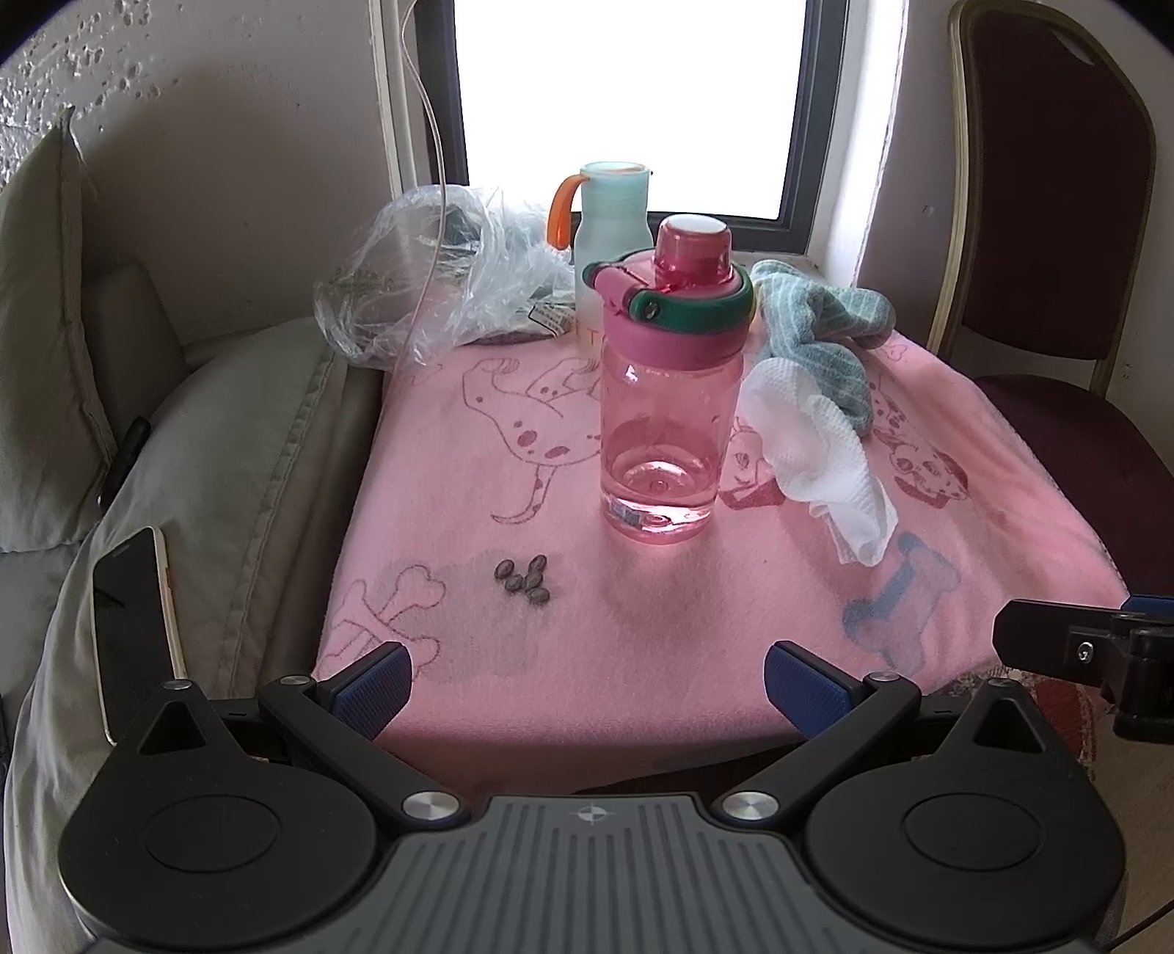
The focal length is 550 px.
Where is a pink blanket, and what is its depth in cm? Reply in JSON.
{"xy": [637, 671], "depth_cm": 27.7}
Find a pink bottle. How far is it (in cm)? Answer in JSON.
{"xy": [679, 310], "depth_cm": 21.1}
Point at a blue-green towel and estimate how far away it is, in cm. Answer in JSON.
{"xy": [813, 319], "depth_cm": 39.6}
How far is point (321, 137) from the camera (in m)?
0.392
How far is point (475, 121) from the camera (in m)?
0.518
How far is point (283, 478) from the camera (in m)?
0.363
